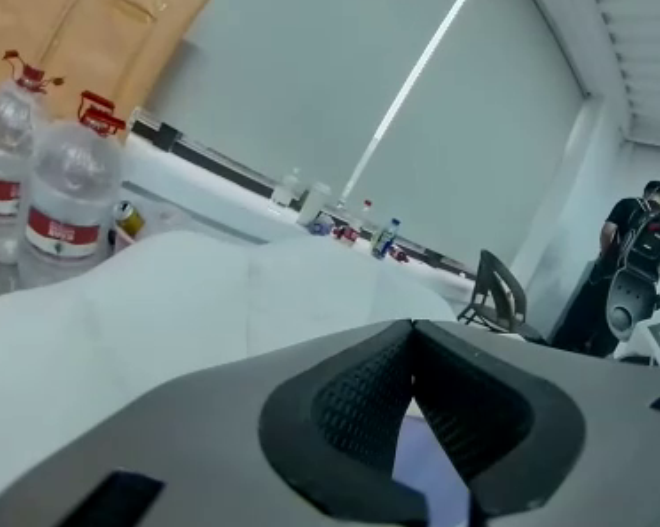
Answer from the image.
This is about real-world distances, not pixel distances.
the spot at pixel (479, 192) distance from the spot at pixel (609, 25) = 2.2 m
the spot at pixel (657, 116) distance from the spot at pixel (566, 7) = 2.1 m
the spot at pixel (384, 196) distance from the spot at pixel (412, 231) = 0.3 m
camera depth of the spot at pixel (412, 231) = 1.7 m
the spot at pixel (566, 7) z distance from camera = 0.9 m
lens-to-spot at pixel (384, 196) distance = 1.5 m
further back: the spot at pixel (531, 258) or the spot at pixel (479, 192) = the spot at pixel (531, 258)
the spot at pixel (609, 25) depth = 0.9 m
